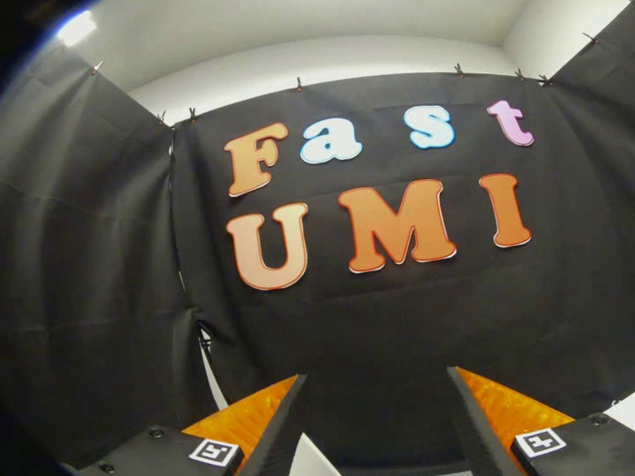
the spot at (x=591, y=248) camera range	0.787 meters
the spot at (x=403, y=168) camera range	1.034 meters
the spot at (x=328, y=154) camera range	1.112 meters
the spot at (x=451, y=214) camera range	0.952 meters
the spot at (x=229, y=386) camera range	1.108 meters
